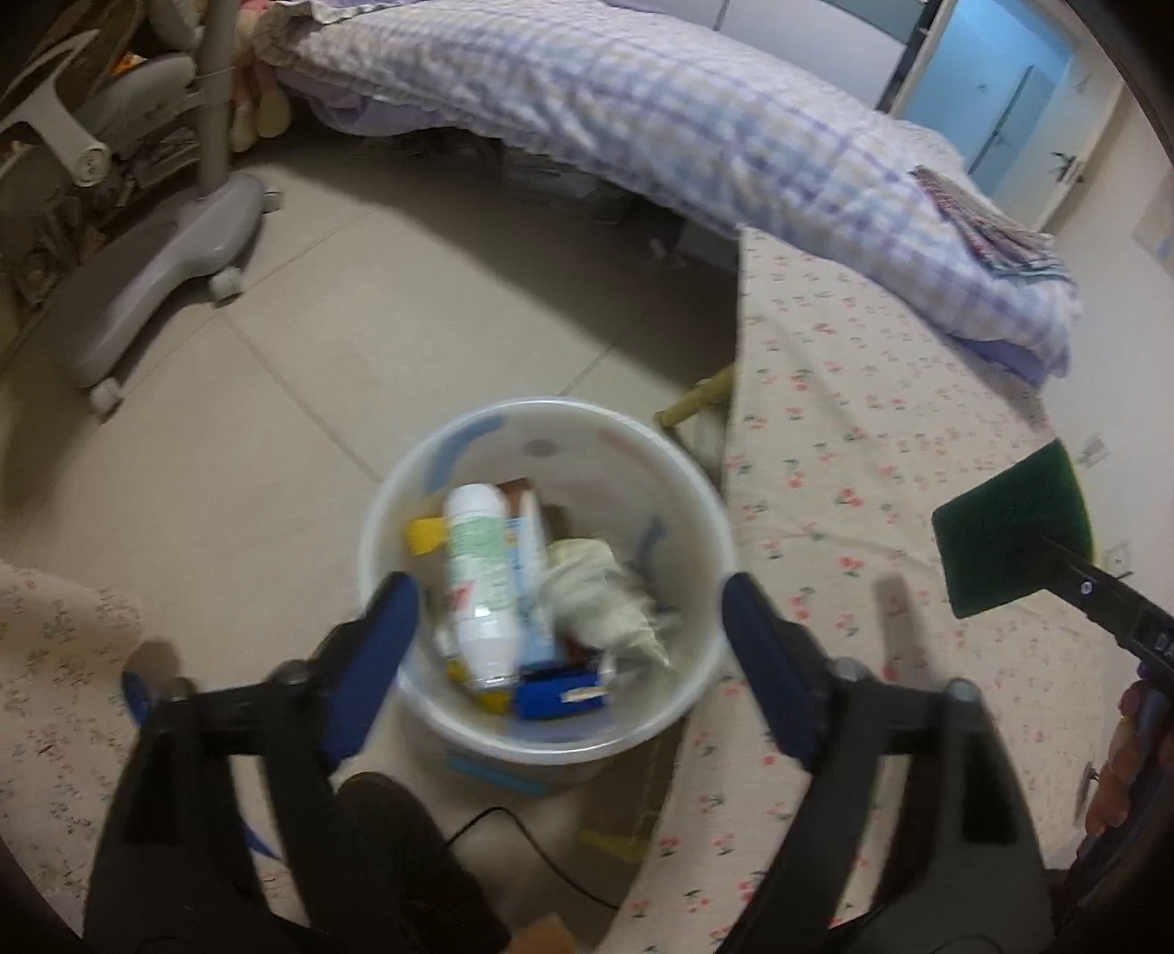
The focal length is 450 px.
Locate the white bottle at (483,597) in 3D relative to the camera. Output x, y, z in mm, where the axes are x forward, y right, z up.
(217, -43, -68)
